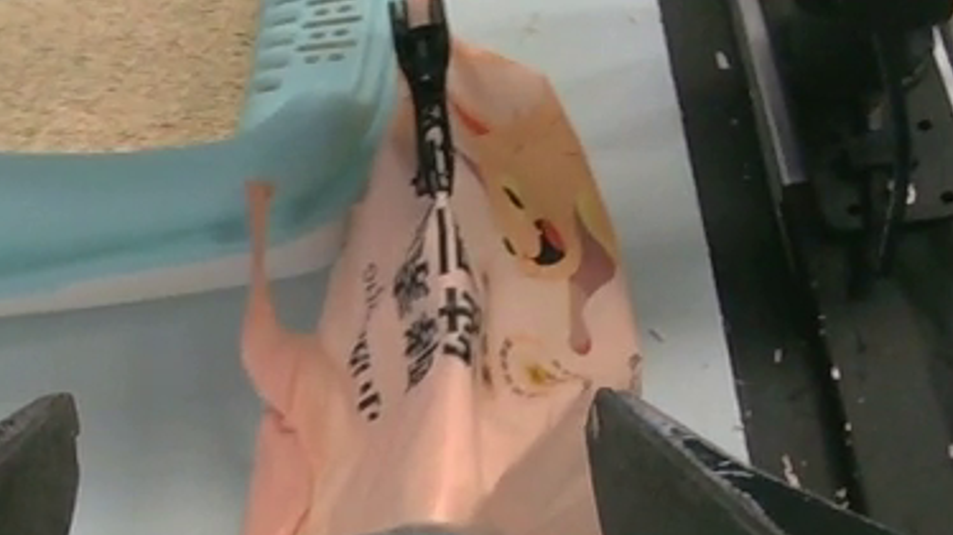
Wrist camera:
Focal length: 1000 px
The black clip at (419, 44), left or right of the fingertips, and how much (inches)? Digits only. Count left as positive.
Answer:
-1.1
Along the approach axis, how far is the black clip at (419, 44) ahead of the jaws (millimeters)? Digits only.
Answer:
216
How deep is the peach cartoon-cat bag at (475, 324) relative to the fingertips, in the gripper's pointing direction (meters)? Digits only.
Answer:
0.112
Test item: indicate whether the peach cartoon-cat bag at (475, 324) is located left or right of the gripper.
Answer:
right
